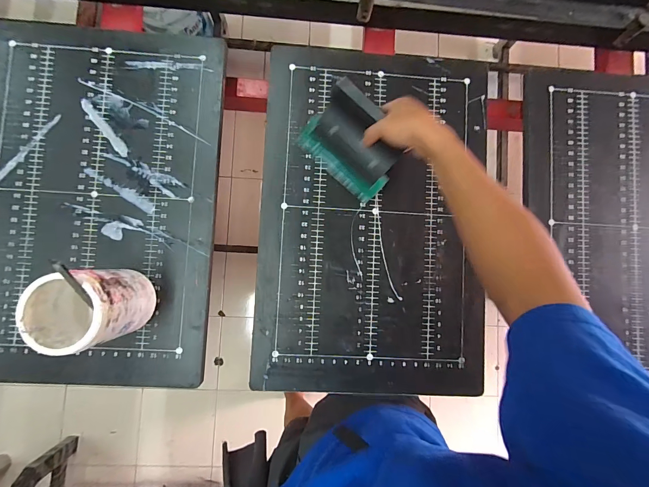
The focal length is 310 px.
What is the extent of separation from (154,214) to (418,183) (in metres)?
0.458

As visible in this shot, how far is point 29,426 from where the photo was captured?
1471 mm

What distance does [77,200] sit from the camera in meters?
0.521

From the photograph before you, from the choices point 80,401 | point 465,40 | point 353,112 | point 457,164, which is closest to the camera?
point 457,164

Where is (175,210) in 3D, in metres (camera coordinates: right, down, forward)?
(-0.251, -0.055, 0.526)

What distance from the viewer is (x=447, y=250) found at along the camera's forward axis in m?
0.550

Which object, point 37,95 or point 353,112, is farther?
point 37,95

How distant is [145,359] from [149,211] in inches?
9.60

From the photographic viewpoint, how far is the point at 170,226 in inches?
20.68

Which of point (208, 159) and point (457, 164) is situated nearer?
point (457, 164)

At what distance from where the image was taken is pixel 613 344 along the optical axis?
0.833 ft

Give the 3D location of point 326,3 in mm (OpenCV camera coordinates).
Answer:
(5, -455, 591)

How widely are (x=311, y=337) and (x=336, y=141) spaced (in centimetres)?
33.2

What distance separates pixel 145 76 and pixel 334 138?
0.346 m

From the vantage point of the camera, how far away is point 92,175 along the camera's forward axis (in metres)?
0.523

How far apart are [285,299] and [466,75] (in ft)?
1.712

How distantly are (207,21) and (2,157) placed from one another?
117.8 centimetres

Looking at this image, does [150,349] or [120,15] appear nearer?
[150,349]

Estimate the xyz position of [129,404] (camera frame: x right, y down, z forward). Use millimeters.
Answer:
(-866, 714, 1381)

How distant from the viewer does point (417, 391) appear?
52.7cm

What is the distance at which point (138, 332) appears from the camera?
50.6cm

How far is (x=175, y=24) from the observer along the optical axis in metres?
1.263

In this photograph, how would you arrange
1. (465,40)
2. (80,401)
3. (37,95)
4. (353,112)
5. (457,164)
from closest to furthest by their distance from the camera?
(457,164)
(353,112)
(37,95)
(80,401)
(465,40)
